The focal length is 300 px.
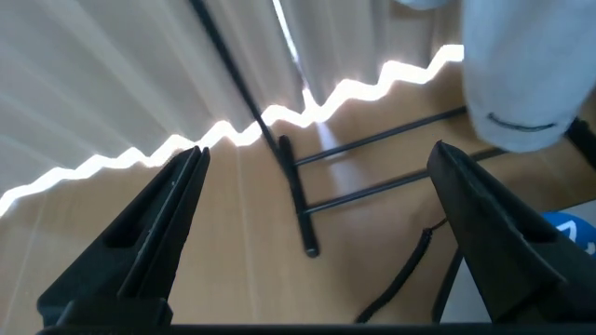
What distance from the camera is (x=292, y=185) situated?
0.84 meters

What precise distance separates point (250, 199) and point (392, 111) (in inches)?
21.07

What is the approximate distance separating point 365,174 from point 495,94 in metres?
0.42

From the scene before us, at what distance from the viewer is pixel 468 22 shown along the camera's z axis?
52.4cm

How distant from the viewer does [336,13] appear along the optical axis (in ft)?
2.52

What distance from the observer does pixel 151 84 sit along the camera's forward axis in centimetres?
80.9

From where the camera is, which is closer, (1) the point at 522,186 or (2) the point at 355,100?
(1) the point at 522,186

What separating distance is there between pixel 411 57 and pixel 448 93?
0.543 feet

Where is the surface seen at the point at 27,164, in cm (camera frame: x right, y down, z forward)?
(-86.6, -1.0, 96.9)

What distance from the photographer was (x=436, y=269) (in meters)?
0.72

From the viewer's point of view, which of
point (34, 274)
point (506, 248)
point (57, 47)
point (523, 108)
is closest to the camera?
point (506, 248)

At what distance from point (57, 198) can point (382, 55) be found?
1.22 meters

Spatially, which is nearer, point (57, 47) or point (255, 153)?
point (57, 47)

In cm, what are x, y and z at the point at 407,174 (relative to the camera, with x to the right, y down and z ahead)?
(32.3, 2.0, 85.6)

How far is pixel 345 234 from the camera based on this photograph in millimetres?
823

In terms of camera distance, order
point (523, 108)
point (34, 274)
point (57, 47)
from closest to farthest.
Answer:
point (523, 108) < point (57, 47) < point (34, 274)

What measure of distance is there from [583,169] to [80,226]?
1.46 metres

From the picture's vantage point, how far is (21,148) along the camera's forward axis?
917 mm

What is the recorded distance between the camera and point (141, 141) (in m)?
0.96

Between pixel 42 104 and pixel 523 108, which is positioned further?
pixel 42 104

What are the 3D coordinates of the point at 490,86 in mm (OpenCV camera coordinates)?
(354, -147, 536)

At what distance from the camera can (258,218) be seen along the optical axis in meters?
0.91

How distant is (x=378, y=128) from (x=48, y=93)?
36.62 inches
